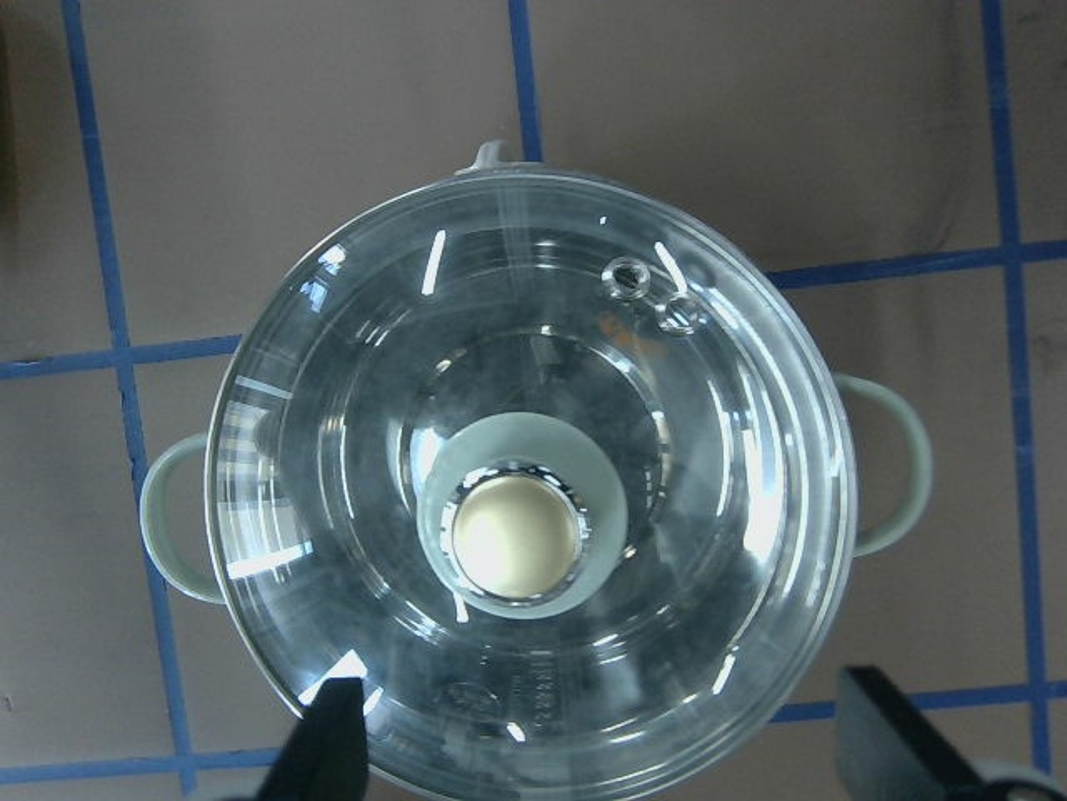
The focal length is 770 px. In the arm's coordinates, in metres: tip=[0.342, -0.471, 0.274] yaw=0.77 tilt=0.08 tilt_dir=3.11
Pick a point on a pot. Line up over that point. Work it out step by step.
Pot: pixel (527, 443)
Spot straight below the gripper: (592, 573)
Error right in the picture ≈ -0.021 m
Error up in the picture ≈ 0.041 m
Picture right, in the arm's axes = (cos(yaw), sin(yaw)) = (cos(0.77), sin(0.77)) = (0.718, 0.696)
Picture up, in the arm's axes = (-sin(yaw), cos(yaw)) = (-0.696, 0.718)
Move = error right × picture right + error up × picture up = -0.021 × (0.718, 0.696) + 0.041 × (-0.696, 0.718) = (-0.044, 0.015) m
New position = tip + move = (0.342, -0.471) + (-0.044, 0.015) = (0.298, -0.456) m
Distance to move = √((-0.044)² + 0.015²) = 0.046 m
Lined up before moving (within 0.02 m)? 0.046 ≥ 0.02, so no
